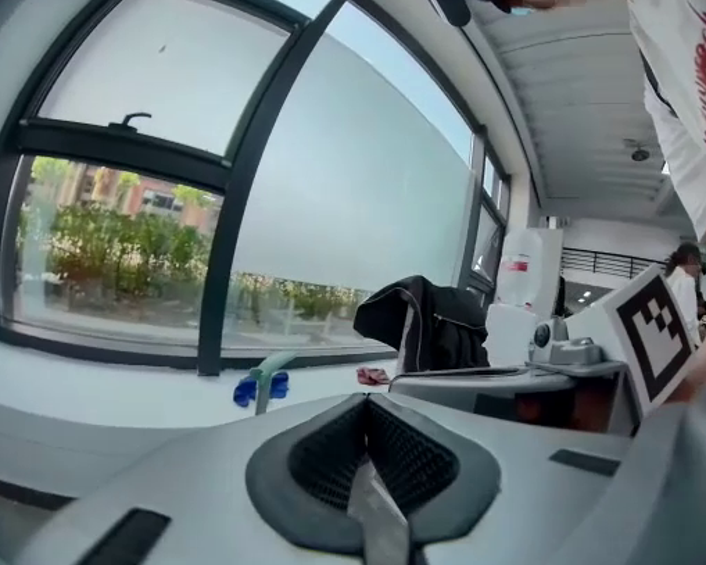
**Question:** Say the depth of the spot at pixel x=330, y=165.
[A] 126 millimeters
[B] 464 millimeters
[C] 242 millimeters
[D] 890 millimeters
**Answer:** [D] 890 millimeters

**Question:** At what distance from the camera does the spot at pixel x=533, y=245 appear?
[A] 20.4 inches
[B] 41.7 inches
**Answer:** [B] 41.7 inches

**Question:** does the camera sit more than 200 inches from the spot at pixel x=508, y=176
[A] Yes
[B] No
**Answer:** [B] No

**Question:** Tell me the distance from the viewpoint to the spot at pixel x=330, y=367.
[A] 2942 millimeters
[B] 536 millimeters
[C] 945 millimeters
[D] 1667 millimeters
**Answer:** [C] 945 millimeters

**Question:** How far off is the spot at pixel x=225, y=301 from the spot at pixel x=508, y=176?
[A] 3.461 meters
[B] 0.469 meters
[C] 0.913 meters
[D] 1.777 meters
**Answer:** [A] 3.461 meters

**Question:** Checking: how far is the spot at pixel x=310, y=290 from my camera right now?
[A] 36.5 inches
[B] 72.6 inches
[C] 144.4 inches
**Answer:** [A] 36.5 inches

